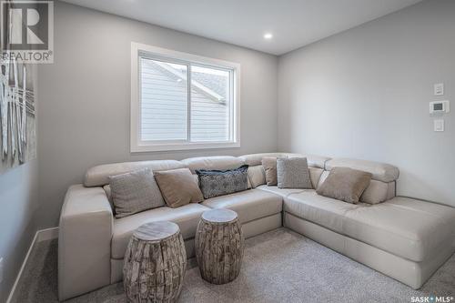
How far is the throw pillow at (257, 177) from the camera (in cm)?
336.5
